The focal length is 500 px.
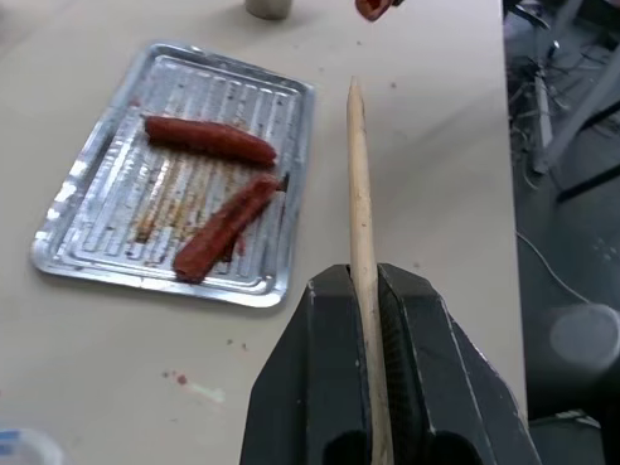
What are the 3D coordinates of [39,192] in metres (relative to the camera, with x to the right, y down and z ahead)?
(-0.159, -0.024, 0.296)

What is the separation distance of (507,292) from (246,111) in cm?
22.3

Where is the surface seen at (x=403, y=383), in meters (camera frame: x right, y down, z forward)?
(0.012, 0.020, 0.065)

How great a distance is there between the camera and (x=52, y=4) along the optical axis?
0.437m

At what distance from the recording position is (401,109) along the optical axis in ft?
1.366

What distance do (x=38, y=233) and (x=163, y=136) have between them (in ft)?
0.331

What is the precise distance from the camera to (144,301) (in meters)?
0.257

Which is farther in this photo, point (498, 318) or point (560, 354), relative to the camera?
point (560, 354)

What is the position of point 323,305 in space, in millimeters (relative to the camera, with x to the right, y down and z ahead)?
(2, 11, 76)

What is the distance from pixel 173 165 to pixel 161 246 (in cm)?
6.8

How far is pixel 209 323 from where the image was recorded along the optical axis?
254 millimetres

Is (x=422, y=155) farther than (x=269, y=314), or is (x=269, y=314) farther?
(x=422, y=155)

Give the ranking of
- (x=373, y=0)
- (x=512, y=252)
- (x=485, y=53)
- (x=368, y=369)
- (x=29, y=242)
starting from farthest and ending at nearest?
(x=485, y=53), (x=512, y=252), (x=29, y=242), (x=373, y=0), (x=368, y=369)

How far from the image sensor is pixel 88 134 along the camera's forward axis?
334mm

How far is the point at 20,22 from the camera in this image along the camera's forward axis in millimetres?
410

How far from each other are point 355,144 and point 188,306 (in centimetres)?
15.4

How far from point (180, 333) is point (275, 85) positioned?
0.232m

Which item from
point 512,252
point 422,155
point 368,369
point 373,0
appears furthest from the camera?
point 422,155

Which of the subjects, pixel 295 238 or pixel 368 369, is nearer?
pixel 368 369

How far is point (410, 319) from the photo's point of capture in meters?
0.072

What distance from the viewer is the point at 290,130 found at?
36.7 cm

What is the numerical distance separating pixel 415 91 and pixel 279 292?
259 millimetres

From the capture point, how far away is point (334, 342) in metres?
0.068
